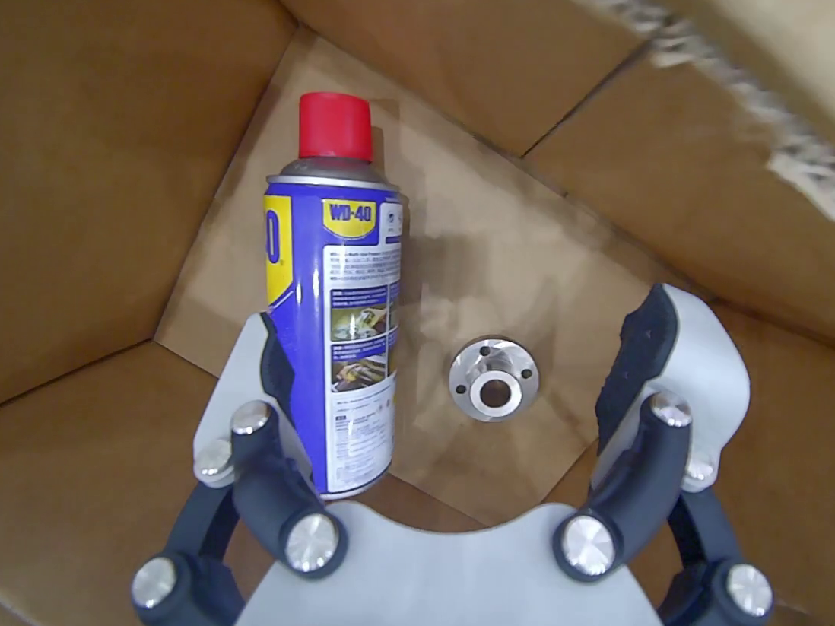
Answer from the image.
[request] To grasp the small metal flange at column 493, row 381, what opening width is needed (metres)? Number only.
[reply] 0.055
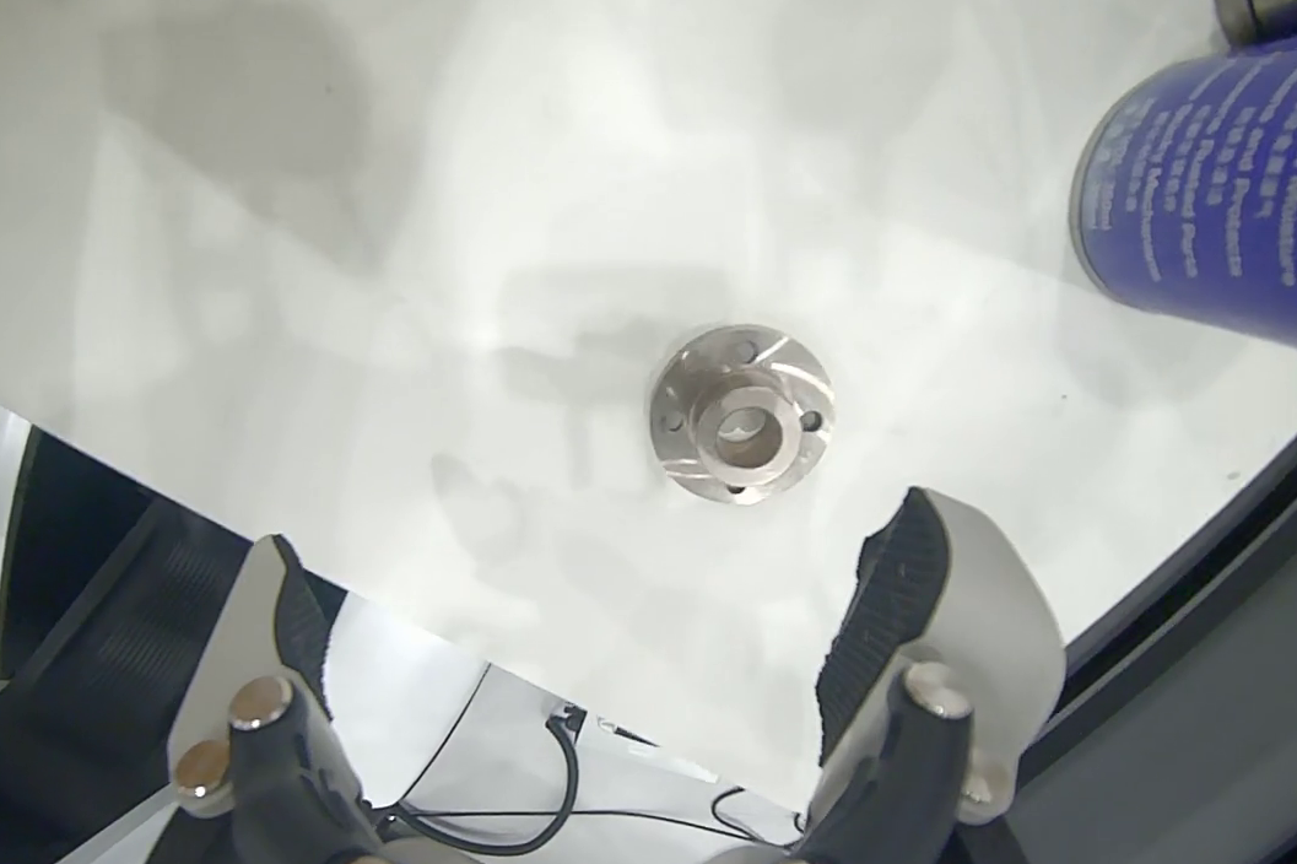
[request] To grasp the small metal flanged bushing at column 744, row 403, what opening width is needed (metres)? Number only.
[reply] 0.057
